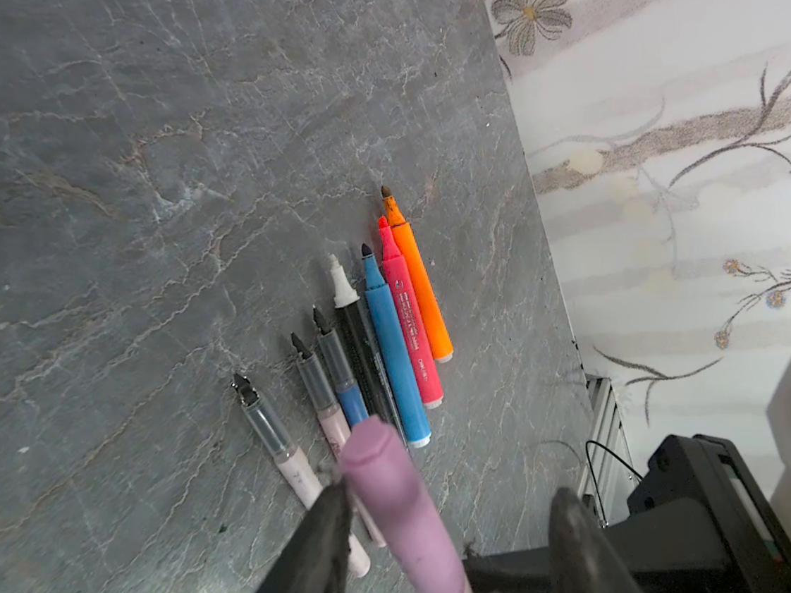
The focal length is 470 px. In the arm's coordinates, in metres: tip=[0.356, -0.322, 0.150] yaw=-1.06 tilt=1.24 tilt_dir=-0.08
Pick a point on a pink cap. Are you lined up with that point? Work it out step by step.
Pink cap: pixel (381, 477)
Where the gripper would land, going straight down: (407, 507)
Offset right in the image: about -0.010 m
Offset up in the image: about 0.005 m
Image right, in the arm's axes = (cos(yaw), sin(yaw)) = (cos(-1.06), sin(-1.06)) = (0.489, -0.872)
Image up, in the arm's axes = (-sin(yaw), cos(yaw)) = (0.872, 0.489)
Move = offset right * image right + offset up * image up = -0.010 * (0.489, -0.872) + 0.005 * (0.872, 0.489) = (-0.001, 0.011) m
Goal = tip + move = (0.356, -0.322) + (-0.001, 0.011) = (0.355, -0.311) m
Distance to move = sqrt((-0.001)^2 + 0.011^2) = 0.011 m
Lined up (within 0.02 m)? 0.011 < 0.02, so yes
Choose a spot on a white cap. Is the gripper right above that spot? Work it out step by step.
White cap: pixel (344, 288)
Where the gripper would land, going straight down: (407, 507)
Offset right in the image: about 0.091 m, after correcting for the viewing angle (in raw pixels, the point is left of the landing spot)
Offset up in the image: about 0.092 m
Image right, in the arm's axes = (cos(yaw), sin(yaw)) = (cos(-1.06), sin(-1.06)) = (0.489, -0.872)
Image up, in the arm's axes = (-sin(yaw), cos(yaw)) = (0.872, 0.489)
Move = offset right * image right + offset up * image up = 0.091 * (0.489, -0.872) + 0.092 * (0.872, 0.489) = (0.125, -0.034) m
Goal = tip + move = (0.356, -0.322) + (0.125, -0.034) = (0.481, -0.356) m
Distance to move = sqrt(0.125^2 + (-0.034)^2) = 0.130 m
Lined up (within 0.02 m)? 0.130 >= 0.02, so no
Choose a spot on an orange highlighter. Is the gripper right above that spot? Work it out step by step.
Orange highlighter: pixel (438, 335)
Where the gripper would land, going straight down: (407, 507)
Offset right in the image: about 0.180 m
Offset up in the image: about 0.087 m
Image right, in the arm's axes = (cos(yaw), sin(yaw)) = (cos(-1.06), sin(-1.06)) = (0.489, -0.872)
Image up, in the arm's axes = (-sin(yaw), cos(yaw)) = (0.872, 0.489)
Move = offset right * image right + offset up * image up = 0.180 * (0.489, -0.872) + 0.087 * (0.872, 0.489) = (0.164, -0.114) m
Goal = tip + move = (0.356, -0.322) + (0.164, -0.114) = (0.520, -0.436) m
Distance to move = sqrt(0.164^2 + (-0.114)^2) = 0.200 m
Lined up (within 0.02 m)? 0.200 >= 0.02, so no
